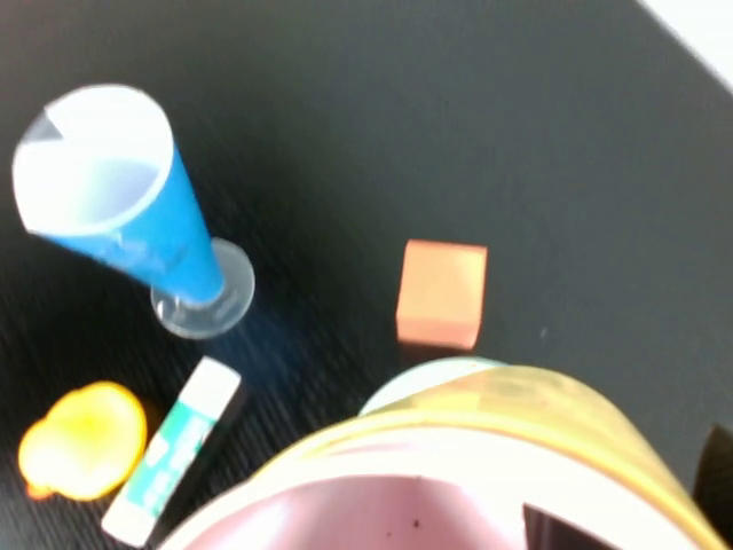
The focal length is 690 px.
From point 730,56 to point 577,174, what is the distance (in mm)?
108

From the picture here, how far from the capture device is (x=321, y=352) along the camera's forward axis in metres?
0.327

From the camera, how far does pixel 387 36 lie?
0.389m

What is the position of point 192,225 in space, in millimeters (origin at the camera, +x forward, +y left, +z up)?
(264, 62, 22)

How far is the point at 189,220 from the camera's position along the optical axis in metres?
0.257

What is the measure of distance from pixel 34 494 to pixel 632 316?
283mm

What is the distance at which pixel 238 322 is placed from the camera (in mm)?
334

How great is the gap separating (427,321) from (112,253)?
13.0 cm

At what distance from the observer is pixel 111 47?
399mm

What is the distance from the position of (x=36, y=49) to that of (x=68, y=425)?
9.26 inches

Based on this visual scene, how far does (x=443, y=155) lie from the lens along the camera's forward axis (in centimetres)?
36.1

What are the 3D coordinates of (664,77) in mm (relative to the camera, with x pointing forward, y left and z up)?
(368, -162, 108)

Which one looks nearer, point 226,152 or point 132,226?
point 132,226

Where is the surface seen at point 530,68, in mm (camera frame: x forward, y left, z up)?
(377, -94, 116)

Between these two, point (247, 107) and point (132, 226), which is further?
point (247, 107)

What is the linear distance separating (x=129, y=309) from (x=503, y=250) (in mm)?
185

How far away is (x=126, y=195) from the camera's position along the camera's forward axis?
0.261m

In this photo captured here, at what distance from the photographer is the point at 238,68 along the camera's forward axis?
0.389 meters

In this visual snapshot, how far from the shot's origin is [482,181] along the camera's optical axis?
1.160ft

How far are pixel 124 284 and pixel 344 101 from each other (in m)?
0.151
